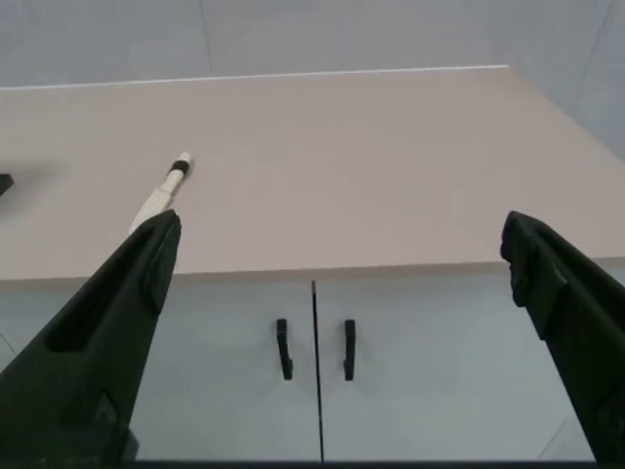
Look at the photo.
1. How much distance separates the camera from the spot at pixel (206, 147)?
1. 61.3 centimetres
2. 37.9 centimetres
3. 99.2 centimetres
1
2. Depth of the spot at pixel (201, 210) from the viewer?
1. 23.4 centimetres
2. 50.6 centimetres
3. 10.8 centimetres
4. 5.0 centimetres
2
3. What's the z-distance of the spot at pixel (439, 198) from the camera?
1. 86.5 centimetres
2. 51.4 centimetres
2
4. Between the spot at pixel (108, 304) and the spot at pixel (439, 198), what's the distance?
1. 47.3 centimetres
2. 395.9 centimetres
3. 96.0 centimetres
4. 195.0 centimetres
1
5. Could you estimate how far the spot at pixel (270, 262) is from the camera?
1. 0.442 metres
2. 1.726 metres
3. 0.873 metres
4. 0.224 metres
1
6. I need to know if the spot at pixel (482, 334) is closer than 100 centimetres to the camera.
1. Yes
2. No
1
